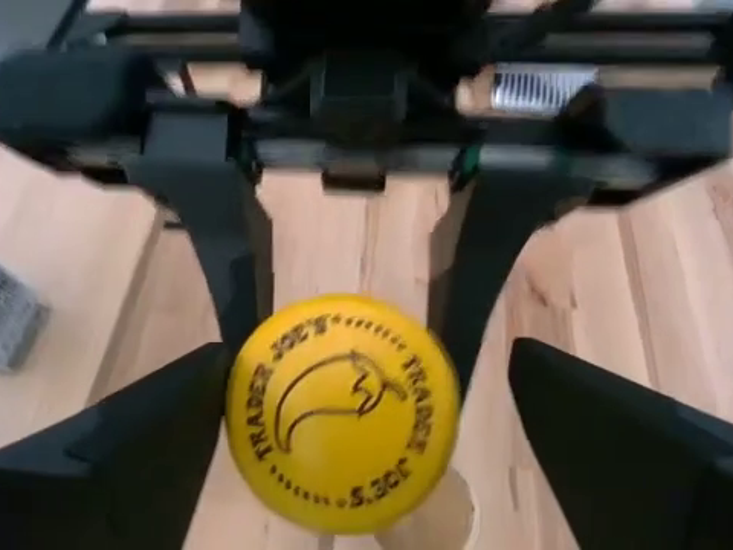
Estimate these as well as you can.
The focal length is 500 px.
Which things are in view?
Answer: A black gripper, a round yellow lid, a wooden surface, a grey object at the left edge and a pale ridged object near the top right.
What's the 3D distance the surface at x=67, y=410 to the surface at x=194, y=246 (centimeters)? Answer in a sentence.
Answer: The surface at x=67, y=410 and the surface at x=194, y=246 sit about 15.6 centimeters from each other.
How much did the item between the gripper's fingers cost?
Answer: The photo doesn't show its price, so I can't tell.
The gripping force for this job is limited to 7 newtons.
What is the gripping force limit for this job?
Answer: The gripping force limit is 7 newtons.
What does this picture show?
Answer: A black robotic gripper is over a wooden surface, with a round yellow Trader Joe's lid bearing a chili pepper drawing at its fingers.
